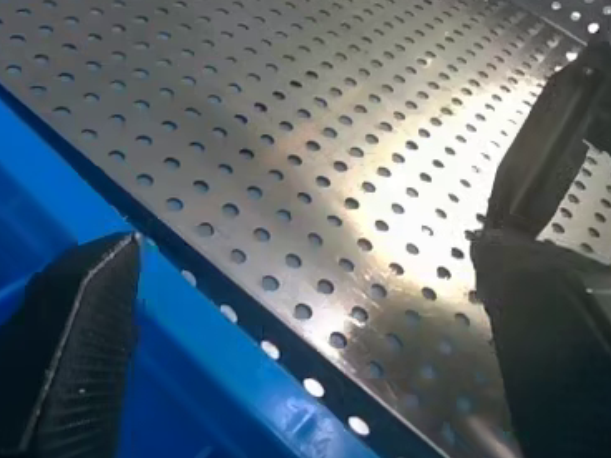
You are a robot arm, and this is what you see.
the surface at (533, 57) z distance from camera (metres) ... 0.427
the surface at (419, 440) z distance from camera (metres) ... 0.192
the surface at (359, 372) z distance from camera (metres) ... 0.219
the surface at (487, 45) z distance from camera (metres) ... 0.412
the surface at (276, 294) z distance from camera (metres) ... 0.226
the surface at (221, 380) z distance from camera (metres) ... 0.127
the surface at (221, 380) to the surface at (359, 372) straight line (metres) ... 0.099
